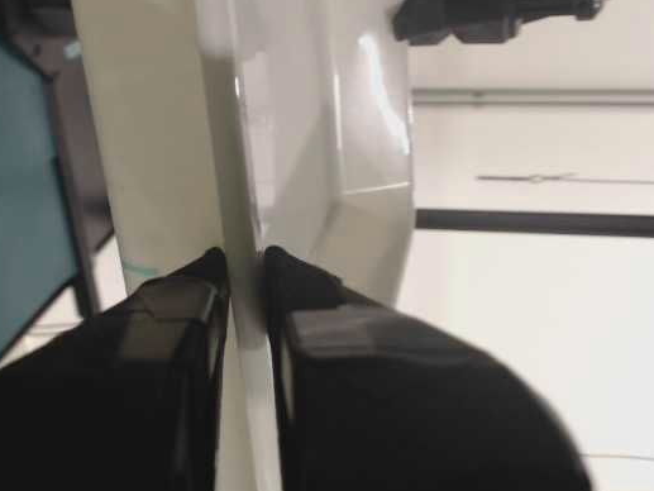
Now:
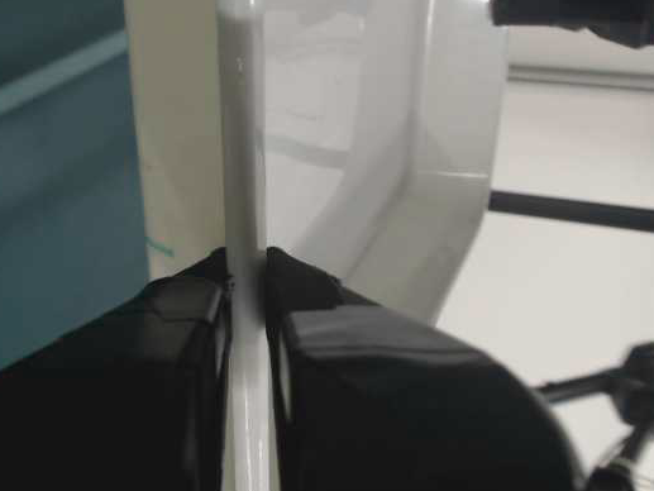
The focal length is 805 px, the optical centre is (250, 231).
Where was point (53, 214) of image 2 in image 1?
out of view
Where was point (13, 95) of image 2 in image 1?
out of view
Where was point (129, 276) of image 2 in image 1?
out of view
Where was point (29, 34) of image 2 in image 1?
out of view
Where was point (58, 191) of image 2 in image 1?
out of view
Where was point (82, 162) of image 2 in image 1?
out of view
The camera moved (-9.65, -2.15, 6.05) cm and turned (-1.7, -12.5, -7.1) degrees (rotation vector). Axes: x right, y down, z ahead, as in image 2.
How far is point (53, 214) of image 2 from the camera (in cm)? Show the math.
In image 1: out of view, so can't triangulate
Estimated depth ≈ 45.2 cm
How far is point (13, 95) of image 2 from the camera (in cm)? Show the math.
In image 1: out of view, so can't triangulate
Estimated depth ≈ 41.4 cm
